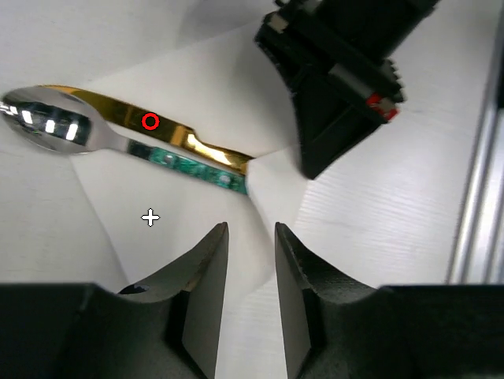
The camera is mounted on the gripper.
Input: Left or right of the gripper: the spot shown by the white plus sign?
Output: left
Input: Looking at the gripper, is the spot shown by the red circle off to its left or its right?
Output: left
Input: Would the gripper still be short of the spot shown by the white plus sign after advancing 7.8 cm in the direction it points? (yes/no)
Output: No.
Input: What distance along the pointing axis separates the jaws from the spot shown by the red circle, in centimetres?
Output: 10.6
